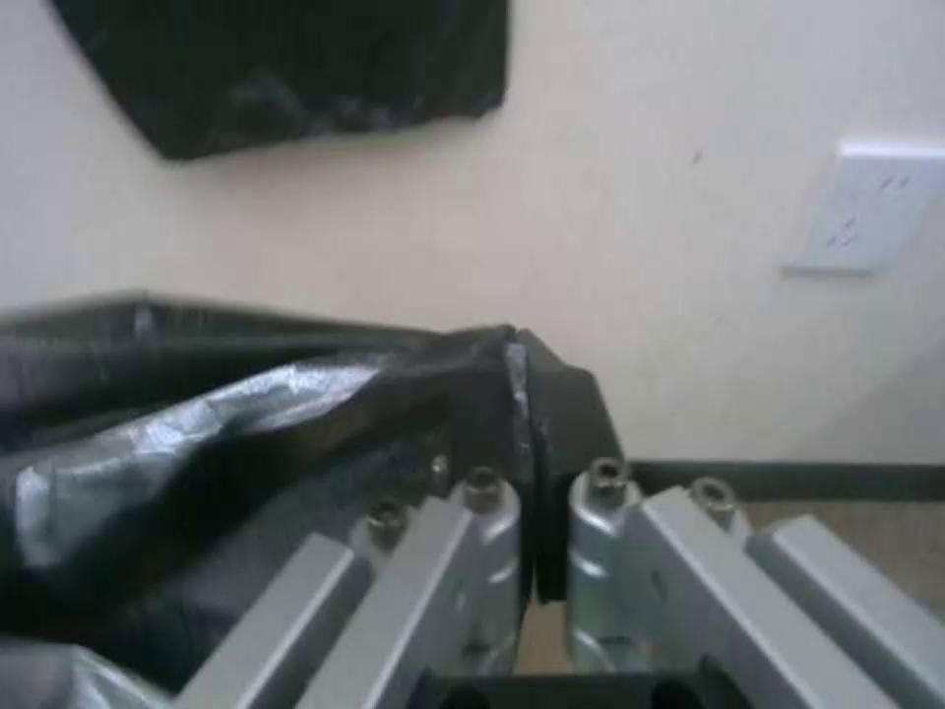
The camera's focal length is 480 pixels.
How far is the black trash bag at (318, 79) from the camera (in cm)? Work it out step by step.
Actual size ≈ 29.0 cm
Edges: (101, 79), (505, 79)
Size in the image = 505 - 101 = 404 px
Distance from the camera = focal length · actual size / size in the image = 480 · 29.0 / 404 = 34.5 cm
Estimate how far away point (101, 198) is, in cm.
43.3
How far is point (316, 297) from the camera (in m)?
0.50
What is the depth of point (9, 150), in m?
0.41
